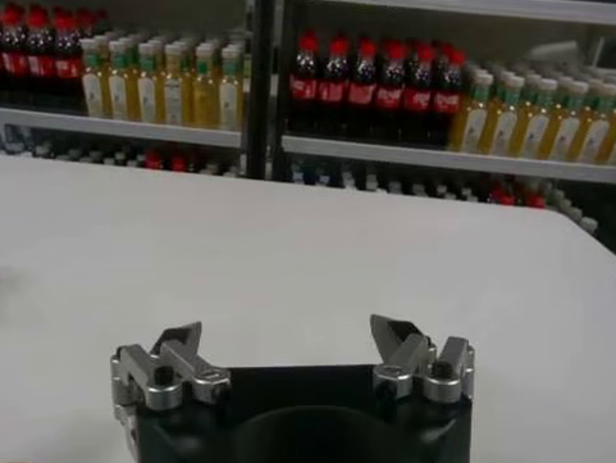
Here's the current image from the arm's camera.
Which has more distance from the camera: the spot at (471, 193) or the spot at (1, 318)? Answer in a sentence. Answer: Between the spot at (471, 193) and the spot at (1, 318), the one that lies farther from the camera is the spot at (471, 193).
Would you say the spot at (573, 189) is behind the spot at (507, 69), depth-wise, from the camera's view? True or false? Answer: True.
Estimate the distance from the camera to the spot at (31, 69). Round it. Answer in a sentence. Answer: The depth of the spot at (31, 69) is 1.04 metres.
Depth estimate for the spot at (313, 349), please. Round it. Answer in a sentence. Answer: The camera is separated from the spot at (313, 349) by 0.34 metres.
Check: the spot at (92, 257) nearer than 0.7 metres to camera? True or false? Answer: True.
Using depth, how far is the spot at (507, 69) from the spot at (313, 349)? Round it. Answer in a sentence. Answer: Taking depth into account, the spot at (507, 69) and the spot at (313, 349) are 1.10 metres apart.
Checking: how far is the spot at (471, 193) from the spot at (92, 257)? Round it. Answer in a sentence. Answer: From the spot at (471, 193) to the spot at (92, 257) it is 1.14 metres.
